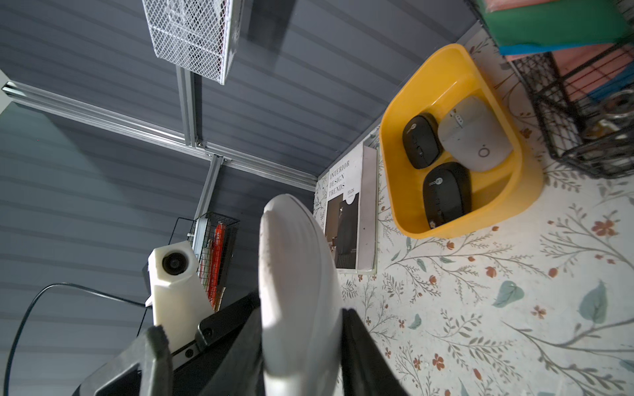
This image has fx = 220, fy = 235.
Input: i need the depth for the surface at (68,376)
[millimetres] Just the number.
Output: 499
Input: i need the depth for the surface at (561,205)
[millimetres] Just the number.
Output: 218
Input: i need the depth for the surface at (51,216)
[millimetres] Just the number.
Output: 585
